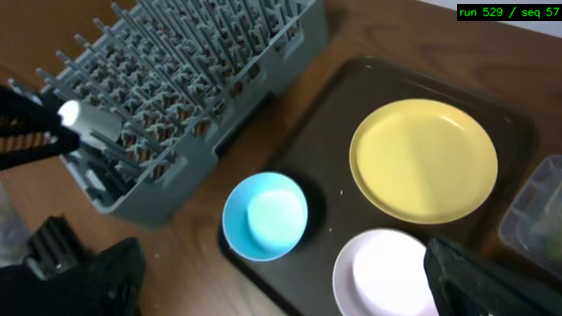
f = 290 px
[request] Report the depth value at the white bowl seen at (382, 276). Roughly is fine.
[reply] approx. 35 centimeters
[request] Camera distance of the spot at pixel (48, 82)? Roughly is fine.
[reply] approx. 56 centimeters
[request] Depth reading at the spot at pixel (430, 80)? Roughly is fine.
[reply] approx. 45 centimeters
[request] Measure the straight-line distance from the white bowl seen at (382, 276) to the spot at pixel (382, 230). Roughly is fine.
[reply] approx. 6 centimeters
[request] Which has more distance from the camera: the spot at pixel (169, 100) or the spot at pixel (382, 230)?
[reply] the spot at pixel (169, 100)
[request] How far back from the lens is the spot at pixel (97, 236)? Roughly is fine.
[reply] approx. 50 centimeters
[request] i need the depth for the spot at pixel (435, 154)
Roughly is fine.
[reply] approx. 40 centimeters
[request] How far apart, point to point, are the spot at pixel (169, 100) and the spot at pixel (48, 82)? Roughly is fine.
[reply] approx. 24 centimeters
